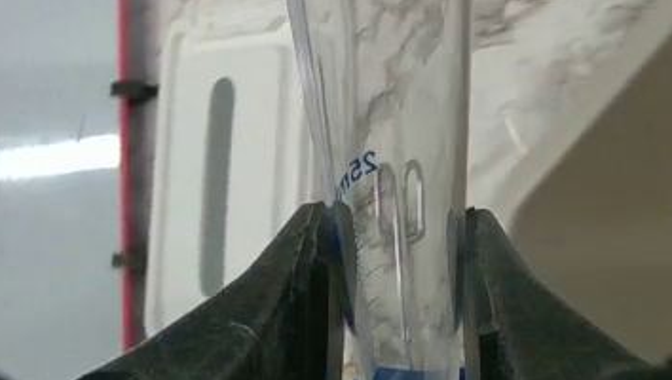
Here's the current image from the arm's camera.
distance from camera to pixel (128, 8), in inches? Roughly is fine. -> It's about 32in away.
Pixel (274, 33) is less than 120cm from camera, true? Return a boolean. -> True
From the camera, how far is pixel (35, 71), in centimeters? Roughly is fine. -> It's about 76cm away.
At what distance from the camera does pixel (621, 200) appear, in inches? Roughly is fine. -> Close to 11in.
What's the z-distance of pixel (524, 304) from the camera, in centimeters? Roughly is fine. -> Somewhere near 9cm.
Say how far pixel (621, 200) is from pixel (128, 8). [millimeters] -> About 639mm apart.
